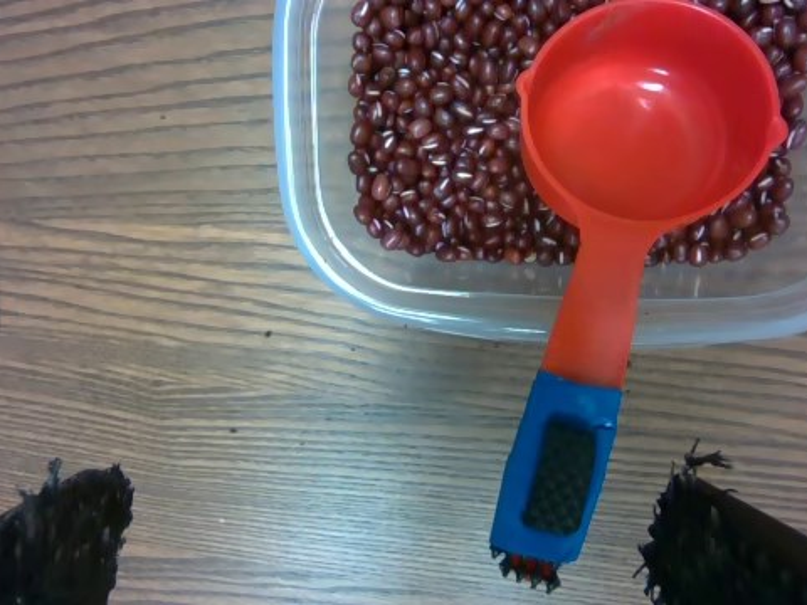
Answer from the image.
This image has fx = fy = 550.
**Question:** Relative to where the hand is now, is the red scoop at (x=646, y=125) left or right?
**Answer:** Right.

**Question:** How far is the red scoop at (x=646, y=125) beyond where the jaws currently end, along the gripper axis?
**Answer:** 94 millimetres.

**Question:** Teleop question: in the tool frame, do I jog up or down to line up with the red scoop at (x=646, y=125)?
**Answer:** Up.

